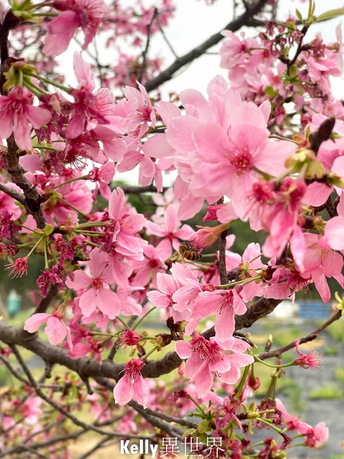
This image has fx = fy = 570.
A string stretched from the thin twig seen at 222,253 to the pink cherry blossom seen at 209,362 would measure 1.9 inches.
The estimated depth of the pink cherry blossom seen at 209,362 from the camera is 9.6 inches.
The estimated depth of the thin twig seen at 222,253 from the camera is 10.2 inches.
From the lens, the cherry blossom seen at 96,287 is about 11.5 inches away.
